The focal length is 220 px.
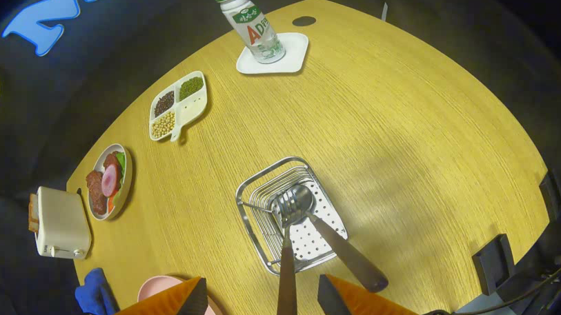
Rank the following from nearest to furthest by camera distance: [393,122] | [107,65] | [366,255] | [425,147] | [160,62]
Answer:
1. [366,255]
2. [425,147]
3. [393,122]
4. [107,65]
5. [160,62]

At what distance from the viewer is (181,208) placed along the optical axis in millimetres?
327

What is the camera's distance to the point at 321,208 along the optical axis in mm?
257

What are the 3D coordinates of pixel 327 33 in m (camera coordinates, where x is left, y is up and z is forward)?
(-0.101, 0.301, 0.384)

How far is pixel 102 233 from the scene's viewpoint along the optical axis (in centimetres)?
37.0

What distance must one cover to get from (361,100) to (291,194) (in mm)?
189

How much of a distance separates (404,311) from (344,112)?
28.8 centimetres

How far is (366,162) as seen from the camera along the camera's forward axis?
0.27m

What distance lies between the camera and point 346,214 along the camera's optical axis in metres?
0.25

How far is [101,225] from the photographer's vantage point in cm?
38.0

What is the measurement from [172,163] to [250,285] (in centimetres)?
27.8

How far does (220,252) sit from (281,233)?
0.10 meters

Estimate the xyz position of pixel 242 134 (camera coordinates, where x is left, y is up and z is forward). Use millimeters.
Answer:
(59, 43, 347)

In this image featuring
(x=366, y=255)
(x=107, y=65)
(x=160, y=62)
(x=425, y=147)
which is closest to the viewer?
(x=366, y=255)

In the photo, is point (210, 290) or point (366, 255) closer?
point (366, 255)

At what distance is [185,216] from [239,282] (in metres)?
0.15

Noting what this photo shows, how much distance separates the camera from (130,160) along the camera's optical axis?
402 mm

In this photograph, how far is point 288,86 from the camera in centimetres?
35.8

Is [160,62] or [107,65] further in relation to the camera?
[160,62]

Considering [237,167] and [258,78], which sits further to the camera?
[258,78]

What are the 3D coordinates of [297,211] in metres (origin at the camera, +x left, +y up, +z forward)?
(-0.021, -0.074, 0.260)

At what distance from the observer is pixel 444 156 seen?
0.23 m

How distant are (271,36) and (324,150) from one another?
0.808 feet
